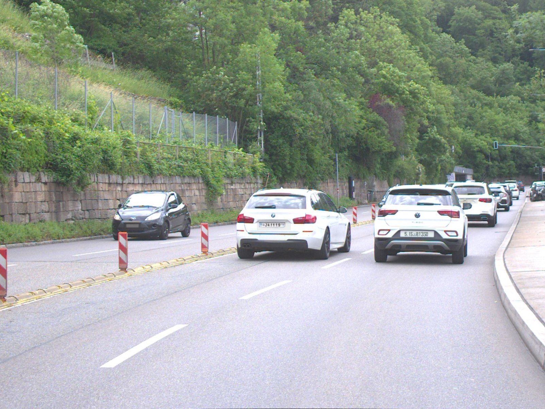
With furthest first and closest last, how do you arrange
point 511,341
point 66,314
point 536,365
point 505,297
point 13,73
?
1. point 13,73
2. point 505,297
3. point 66,314
4. point 511,341
5. point 536,365

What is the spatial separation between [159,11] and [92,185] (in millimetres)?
39943

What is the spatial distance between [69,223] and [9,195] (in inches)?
152

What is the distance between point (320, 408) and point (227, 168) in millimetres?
43926

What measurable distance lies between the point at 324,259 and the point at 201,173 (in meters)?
25.3

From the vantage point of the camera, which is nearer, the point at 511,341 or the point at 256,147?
the point at 511,341

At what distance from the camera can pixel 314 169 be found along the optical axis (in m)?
68.7

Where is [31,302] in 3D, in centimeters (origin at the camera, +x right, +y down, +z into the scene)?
(-315, 126, 1531)

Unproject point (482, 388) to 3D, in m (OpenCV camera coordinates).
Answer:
(1.61, 1.40, 8.92)

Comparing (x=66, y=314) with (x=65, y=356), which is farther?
(x=66, y=314)

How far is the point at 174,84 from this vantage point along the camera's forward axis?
220 feet

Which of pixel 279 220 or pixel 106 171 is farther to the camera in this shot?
pixel 106 171

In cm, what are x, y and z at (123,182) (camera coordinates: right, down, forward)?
(-496, -74, 3885)

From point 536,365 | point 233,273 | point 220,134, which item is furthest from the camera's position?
point 220,134

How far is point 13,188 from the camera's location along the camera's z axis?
3106 centimetres

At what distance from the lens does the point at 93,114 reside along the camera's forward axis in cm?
4083

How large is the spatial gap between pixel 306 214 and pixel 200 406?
1462 centimetres

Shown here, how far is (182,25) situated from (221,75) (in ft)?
15.8

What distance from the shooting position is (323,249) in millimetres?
22998

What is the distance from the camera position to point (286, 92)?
62566mm

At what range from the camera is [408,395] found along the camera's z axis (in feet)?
28.2

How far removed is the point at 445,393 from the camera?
28.7 ft

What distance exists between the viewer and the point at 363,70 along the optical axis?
258 ft
